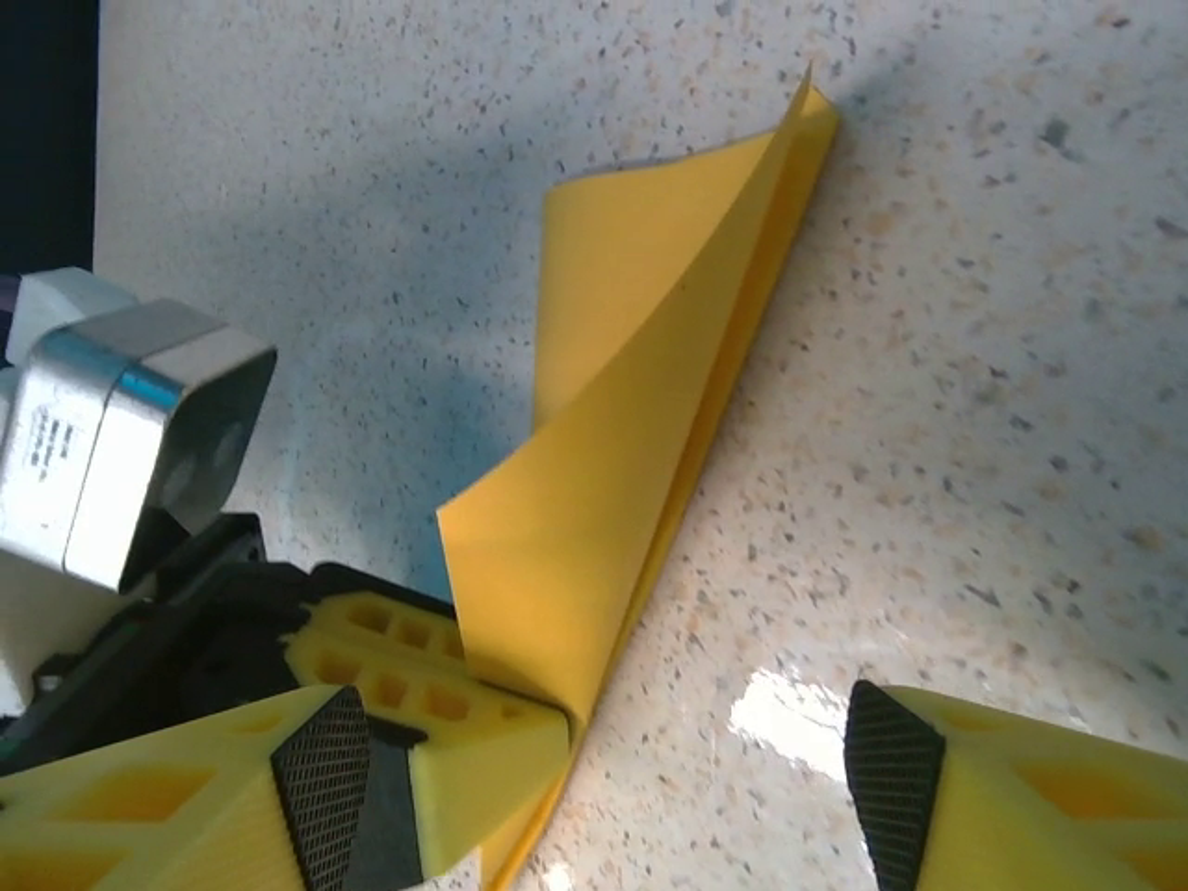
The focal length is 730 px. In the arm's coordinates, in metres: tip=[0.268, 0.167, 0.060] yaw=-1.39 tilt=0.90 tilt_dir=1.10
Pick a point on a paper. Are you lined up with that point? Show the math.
Paper: pixel (661, 264)
Where the gripper would land if it went straight down: (820, 648)
Error right in the image ≈ -0.034 m
Error up in the image ≈ 0.077 m
Image right, in the arm's axes = (cos(yaw), sin(yaw)) = (cos(-1.39), sin(-1.39)) = (0.180, -0.984)
Image up, in the arm's axes = (-sin(yaw), cos(yaw)) = (0.984, 0.180)
Move = error right × image right + error up × image up = -0.034 × (0.180, -0.984) + 0.077 × (0.984, 0.180) = (0.070, 0.047) m
Goal = tip + move = (0.268, 0.167) + (0.070, 0.047) = (0.338, 0.214) m
Length of the move = √(0.070² + 0.047²) = 0.084 m
Lined up (within 0.02 m)? 0.084 ≥ 0.02, so no
